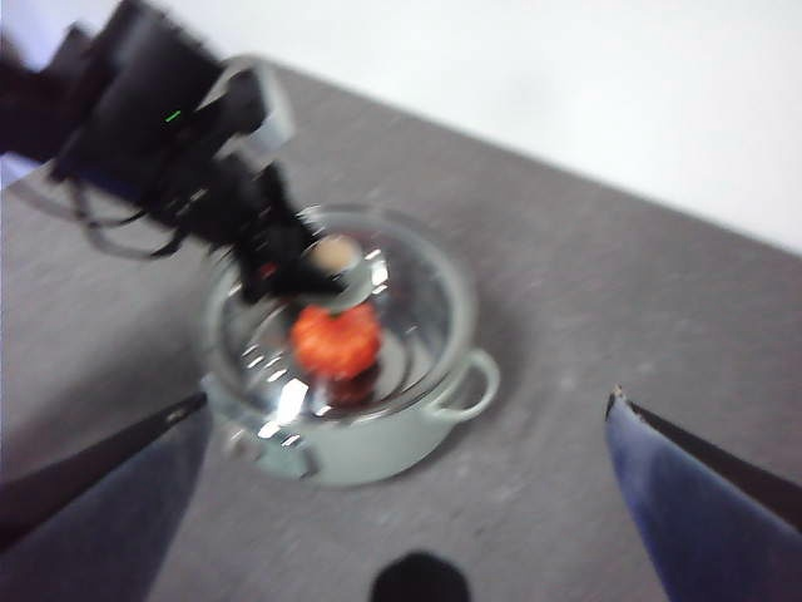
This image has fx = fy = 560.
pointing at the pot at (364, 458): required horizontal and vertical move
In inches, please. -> left 1.5; down 8.4
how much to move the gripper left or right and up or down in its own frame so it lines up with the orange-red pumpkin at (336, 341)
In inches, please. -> left 2.6; down 5.7
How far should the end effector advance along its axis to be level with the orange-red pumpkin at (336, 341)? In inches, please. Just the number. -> 13.4
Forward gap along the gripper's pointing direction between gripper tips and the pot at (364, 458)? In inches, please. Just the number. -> 10.4
